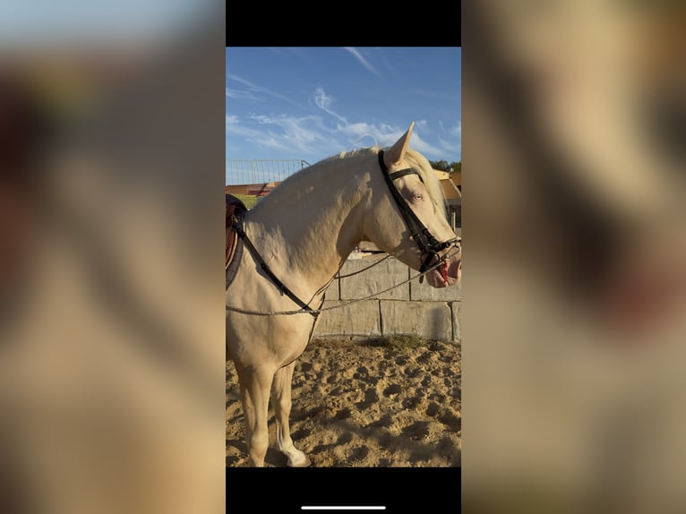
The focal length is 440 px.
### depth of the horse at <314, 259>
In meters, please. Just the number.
2.011

